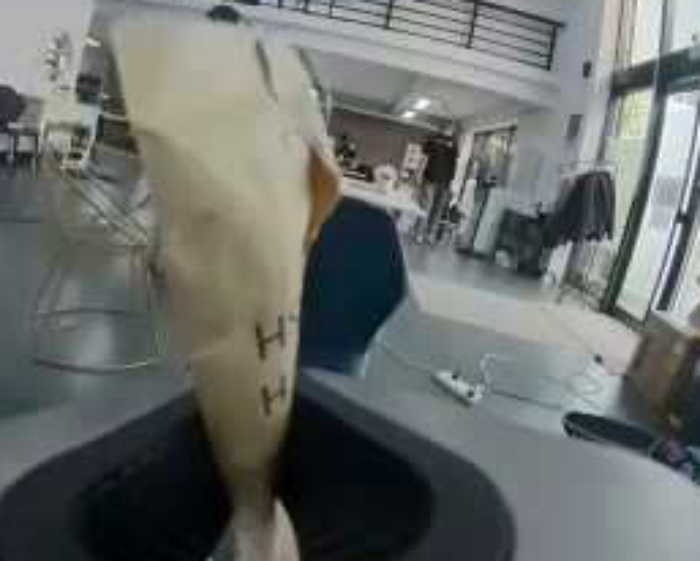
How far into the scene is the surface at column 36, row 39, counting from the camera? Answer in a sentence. The camera is 2.85 meters from the surface at column 36, row 39.
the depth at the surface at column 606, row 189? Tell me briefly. Somewhere near 4.08 meters.
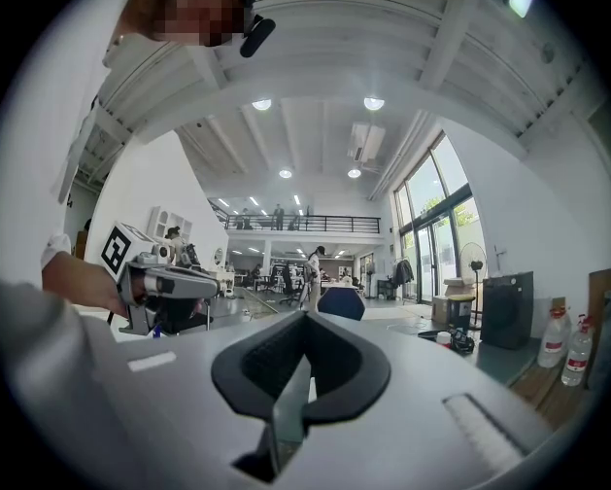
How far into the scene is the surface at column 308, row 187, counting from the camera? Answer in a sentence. The camera is 6.78 meters from the surface at column 308, row 187.
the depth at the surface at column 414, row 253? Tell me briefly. Somewhere near 4.22 meters.
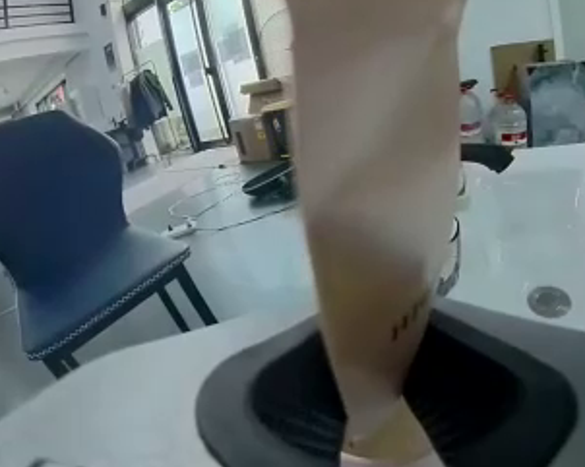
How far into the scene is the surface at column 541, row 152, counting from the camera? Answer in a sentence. The camera is 0.42 meters from the surface at column 541, row 152.
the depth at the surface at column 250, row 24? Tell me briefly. Somewhere near 3.00 meters.
